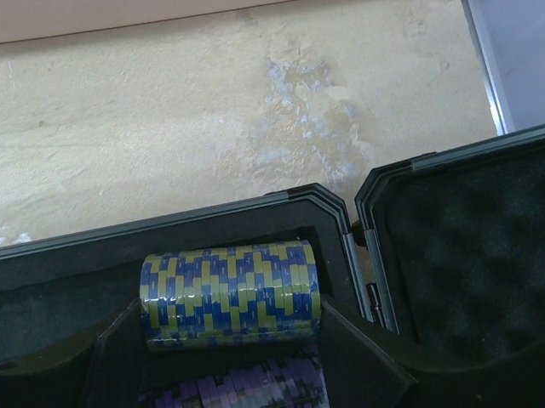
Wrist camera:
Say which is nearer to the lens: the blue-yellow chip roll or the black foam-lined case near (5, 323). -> the blue-yellow chip roll
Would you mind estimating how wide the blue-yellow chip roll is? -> 3.4 centimetres
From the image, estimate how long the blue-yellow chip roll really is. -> 6.1 centimetres
